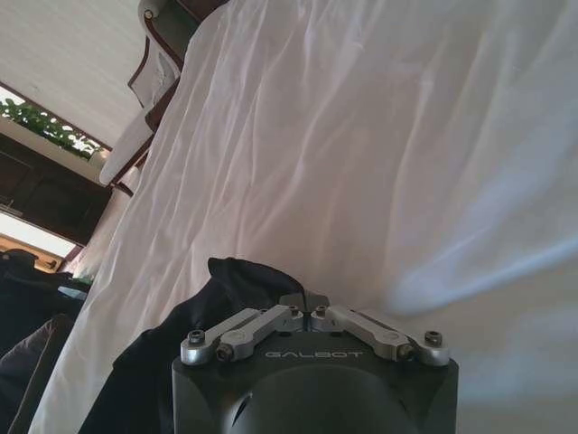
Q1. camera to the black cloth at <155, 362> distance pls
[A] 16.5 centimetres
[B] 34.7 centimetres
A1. B

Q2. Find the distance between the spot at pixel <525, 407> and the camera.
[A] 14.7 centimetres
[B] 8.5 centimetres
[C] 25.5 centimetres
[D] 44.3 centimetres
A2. A

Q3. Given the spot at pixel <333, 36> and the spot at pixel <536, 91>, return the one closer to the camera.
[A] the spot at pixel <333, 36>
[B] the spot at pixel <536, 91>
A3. B

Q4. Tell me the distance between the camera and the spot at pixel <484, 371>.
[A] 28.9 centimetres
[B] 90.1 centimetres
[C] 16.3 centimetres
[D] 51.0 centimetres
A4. C

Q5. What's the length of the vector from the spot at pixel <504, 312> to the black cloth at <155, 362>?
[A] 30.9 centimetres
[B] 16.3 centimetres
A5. A

